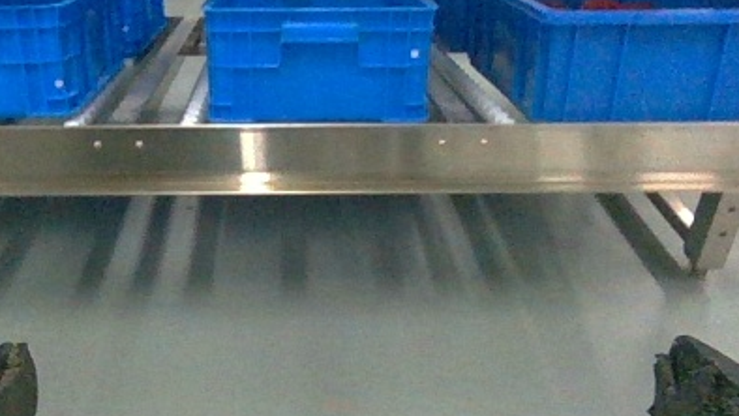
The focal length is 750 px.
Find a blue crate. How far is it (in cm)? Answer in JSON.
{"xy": [325, 45], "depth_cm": 100.4}
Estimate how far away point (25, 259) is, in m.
1.363
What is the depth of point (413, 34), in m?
0.999
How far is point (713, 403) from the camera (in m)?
0.086
